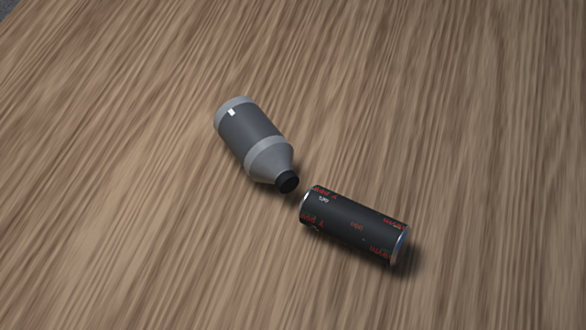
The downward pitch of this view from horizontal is 52°.
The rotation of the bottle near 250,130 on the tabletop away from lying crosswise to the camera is 58°.
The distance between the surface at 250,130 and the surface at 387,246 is 0.236 m.
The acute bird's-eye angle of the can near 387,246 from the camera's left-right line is 32°.
